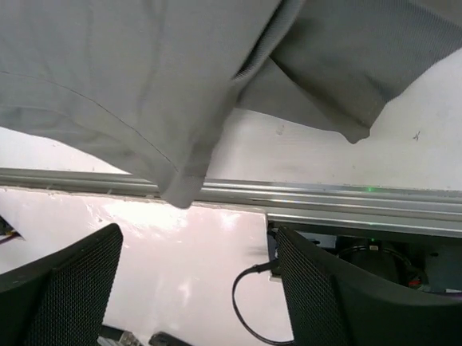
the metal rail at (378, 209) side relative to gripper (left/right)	right
